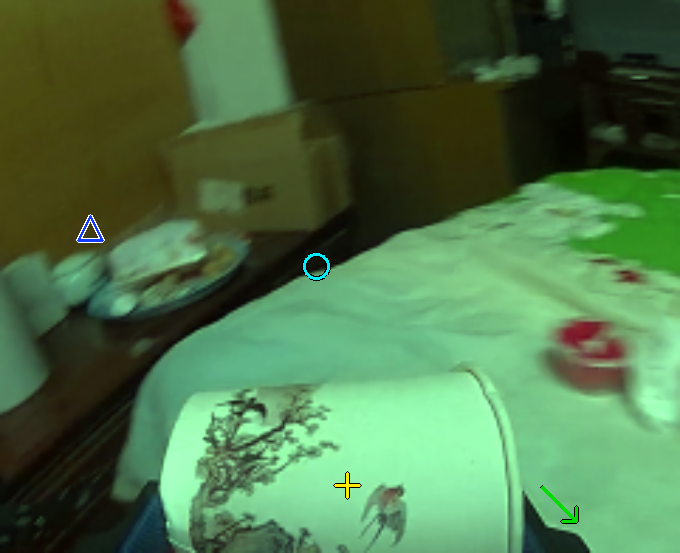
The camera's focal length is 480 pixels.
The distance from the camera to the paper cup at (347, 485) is 0.091 m.
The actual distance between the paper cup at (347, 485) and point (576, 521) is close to 0.164 m.
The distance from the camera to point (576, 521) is 0.187 m.
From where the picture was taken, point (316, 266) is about 1.061 m away.
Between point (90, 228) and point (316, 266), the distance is 0.546 m.
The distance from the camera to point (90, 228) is 1.026 m.
